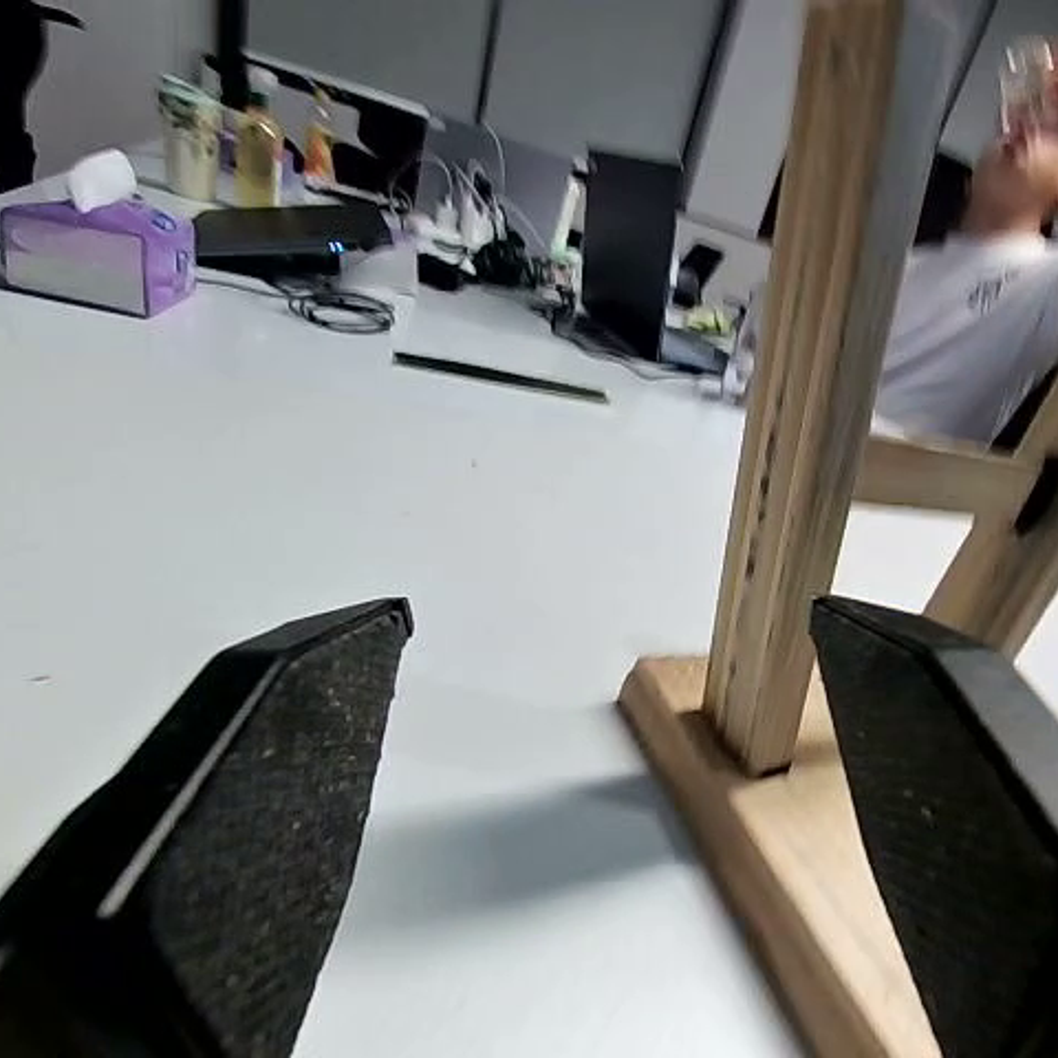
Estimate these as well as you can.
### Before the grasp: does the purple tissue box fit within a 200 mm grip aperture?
Yes.

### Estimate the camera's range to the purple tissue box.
Its depth is about 482 mm.

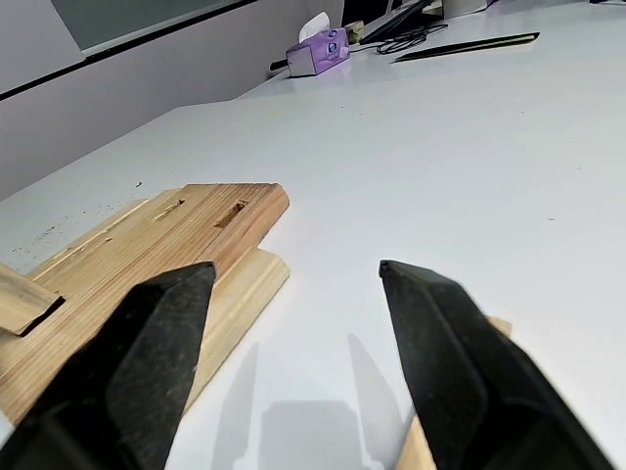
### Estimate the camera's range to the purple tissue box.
Its depth is about 665 mm.

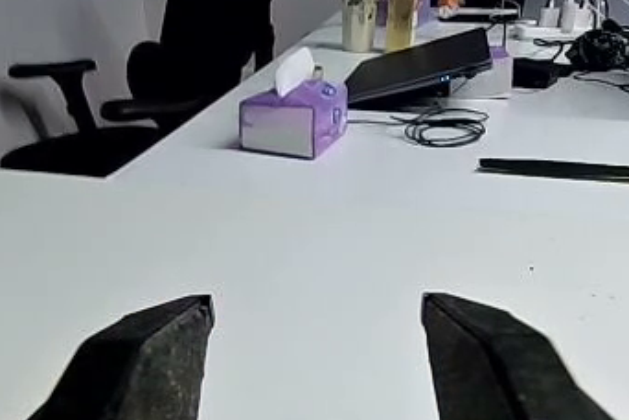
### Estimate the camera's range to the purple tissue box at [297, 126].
Its depth is about 610 mm.

